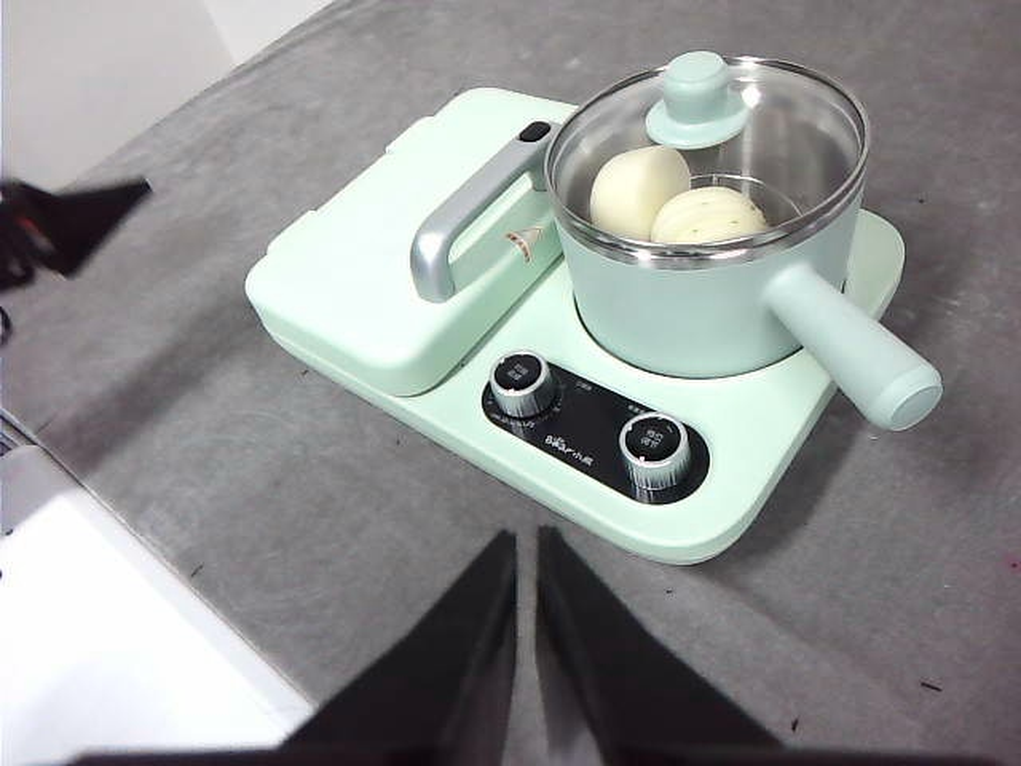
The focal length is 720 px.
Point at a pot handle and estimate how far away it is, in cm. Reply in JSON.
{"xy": [890, 383], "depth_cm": 28.2}
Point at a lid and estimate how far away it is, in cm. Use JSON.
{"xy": [768, 128], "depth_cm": 39.0}
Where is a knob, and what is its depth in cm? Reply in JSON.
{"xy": [654, 439], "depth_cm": 34.8}
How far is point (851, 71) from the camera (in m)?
0.621
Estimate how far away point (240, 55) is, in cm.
152.5
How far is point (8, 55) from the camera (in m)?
1.226
